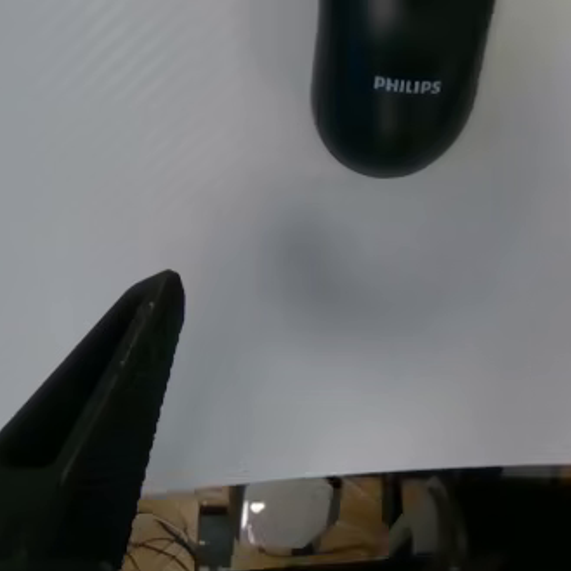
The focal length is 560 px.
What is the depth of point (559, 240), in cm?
23.3
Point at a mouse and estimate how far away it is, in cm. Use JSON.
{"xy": [398, 45], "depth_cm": 15.9}
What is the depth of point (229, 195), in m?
0.212
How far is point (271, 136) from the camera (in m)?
0.203
